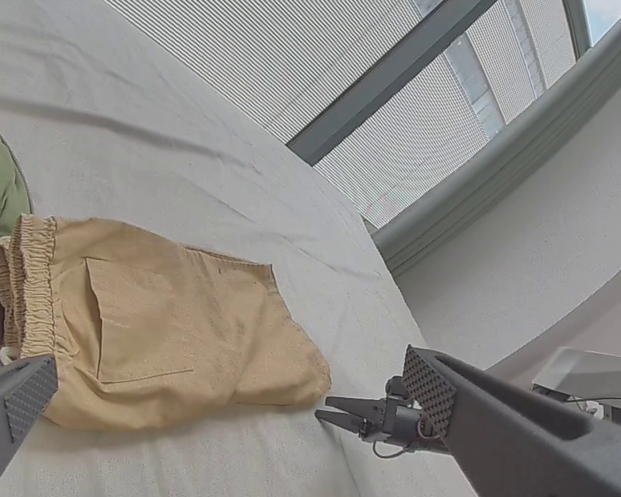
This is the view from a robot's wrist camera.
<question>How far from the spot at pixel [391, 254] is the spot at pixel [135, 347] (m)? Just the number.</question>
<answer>2.038</answer>
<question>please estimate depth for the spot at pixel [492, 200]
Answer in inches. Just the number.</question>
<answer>87.1</answer>
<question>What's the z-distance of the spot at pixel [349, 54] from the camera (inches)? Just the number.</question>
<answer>57.9</answer>
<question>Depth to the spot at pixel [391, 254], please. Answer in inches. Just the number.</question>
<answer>89.0</answer>
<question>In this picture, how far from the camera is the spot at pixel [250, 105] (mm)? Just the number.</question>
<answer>1479</answer>
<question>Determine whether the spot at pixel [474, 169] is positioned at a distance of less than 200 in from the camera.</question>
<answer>yes</answer>
